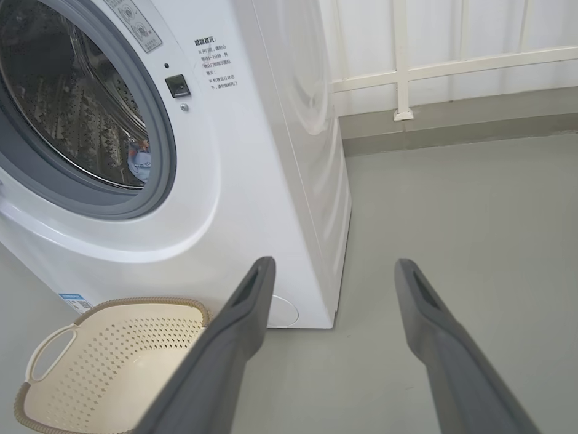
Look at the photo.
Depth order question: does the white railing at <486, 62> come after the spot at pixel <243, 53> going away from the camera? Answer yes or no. Yes
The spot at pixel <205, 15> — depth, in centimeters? 27.3 cm
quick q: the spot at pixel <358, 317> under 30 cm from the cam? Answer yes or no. No
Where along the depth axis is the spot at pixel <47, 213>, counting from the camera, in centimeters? 52.9 cm
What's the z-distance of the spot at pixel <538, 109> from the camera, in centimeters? 85.9 cm
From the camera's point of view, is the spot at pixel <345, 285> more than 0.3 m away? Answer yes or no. Yes
